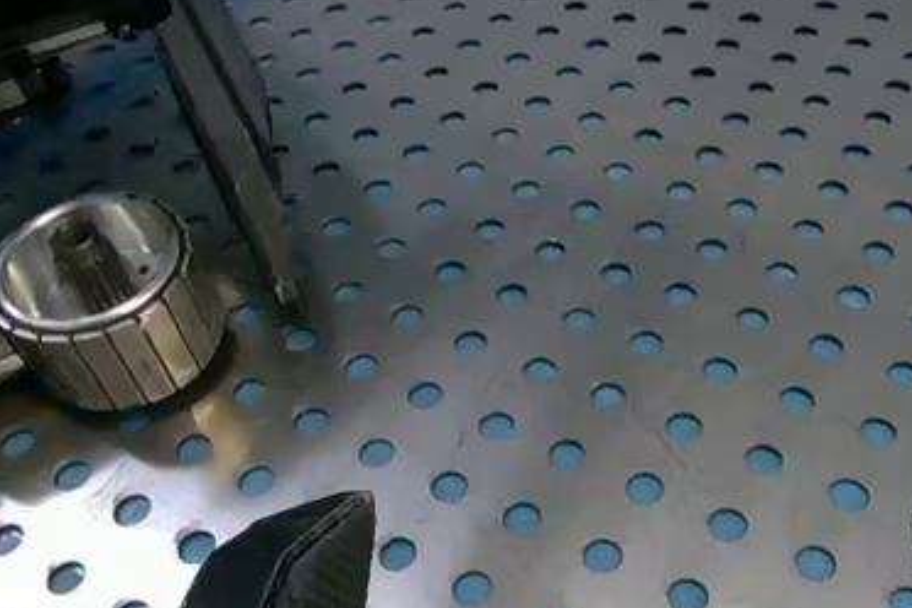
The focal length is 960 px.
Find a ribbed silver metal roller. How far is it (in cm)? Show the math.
Pixel: (101, 310)
Edges: (61, 203), (144, 402)
Apparent size = sqrt((144 - 61)^2 + (402 - 203)^2) = 216 px
Real size: about 4.0 cm
Distance = focal length * real size / apparent size = 960 * 4.0 / 216 = 17.8 cm
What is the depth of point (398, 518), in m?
0.164
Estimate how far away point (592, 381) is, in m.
0.183
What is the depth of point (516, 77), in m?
0.248
